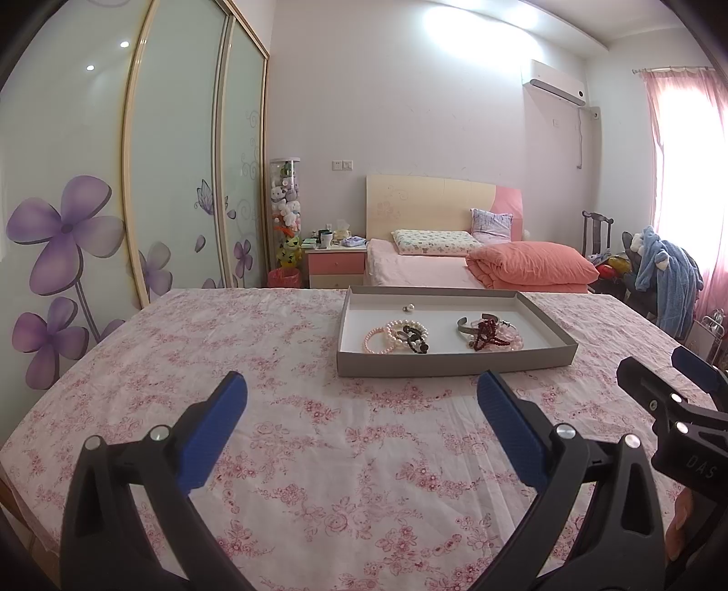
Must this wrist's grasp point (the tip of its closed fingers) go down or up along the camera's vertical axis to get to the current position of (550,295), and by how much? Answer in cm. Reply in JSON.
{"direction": "up", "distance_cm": 3.8}

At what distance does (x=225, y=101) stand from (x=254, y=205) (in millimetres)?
924

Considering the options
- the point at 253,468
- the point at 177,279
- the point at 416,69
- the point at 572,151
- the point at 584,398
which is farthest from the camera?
the point at 572,151

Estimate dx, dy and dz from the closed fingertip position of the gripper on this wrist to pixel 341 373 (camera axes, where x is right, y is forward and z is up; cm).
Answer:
(-2.4, 17.9, -5.2)

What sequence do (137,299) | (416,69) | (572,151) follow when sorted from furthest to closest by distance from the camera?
(572,151) > (416,69) > (137,299)

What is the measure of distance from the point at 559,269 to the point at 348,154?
1.84 meters

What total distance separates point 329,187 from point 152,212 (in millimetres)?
1615

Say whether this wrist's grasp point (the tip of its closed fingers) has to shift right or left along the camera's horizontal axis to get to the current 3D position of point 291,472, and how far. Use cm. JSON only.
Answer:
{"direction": "left", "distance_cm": 5.8}

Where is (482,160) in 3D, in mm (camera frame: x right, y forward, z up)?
(1103, 2196, 1255)

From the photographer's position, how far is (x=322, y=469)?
195mm

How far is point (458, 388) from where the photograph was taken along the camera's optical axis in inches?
11.47

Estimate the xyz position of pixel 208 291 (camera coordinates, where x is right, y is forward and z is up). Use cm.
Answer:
(-34.4, 55.6, 1.2)

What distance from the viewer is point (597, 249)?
2.02m

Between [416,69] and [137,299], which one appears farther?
[416,69]

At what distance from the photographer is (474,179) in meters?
2.26

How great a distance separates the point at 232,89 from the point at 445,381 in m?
2.01

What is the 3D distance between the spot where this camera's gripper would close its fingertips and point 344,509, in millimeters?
126

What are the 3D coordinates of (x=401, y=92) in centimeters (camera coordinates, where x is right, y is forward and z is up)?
(34.0, 195.0, 178.9)

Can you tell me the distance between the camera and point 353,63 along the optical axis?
182.3cm

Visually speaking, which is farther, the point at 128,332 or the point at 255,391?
the point at 128,332

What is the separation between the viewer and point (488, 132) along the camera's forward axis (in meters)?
2.09

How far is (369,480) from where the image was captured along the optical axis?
187 mm

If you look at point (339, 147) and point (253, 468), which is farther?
point (339, 147)

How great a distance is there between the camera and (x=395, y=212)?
228.0 cm

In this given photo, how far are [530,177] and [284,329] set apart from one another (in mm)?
2852

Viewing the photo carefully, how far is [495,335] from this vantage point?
1.181 ft

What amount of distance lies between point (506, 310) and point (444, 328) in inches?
6.03
